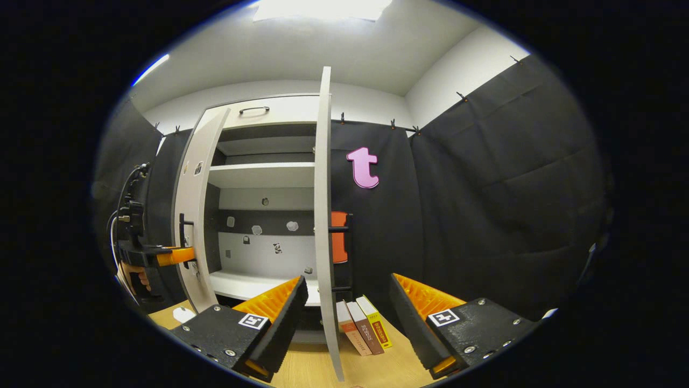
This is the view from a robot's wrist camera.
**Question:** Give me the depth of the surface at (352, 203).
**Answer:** 70.0 cm.

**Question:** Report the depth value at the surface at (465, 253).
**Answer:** 52.9 cm.

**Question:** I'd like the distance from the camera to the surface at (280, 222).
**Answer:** 50.4 cm.

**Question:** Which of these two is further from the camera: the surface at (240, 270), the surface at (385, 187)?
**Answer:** The surface at (385, 187).

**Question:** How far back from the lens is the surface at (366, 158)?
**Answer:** 76.1 cm.

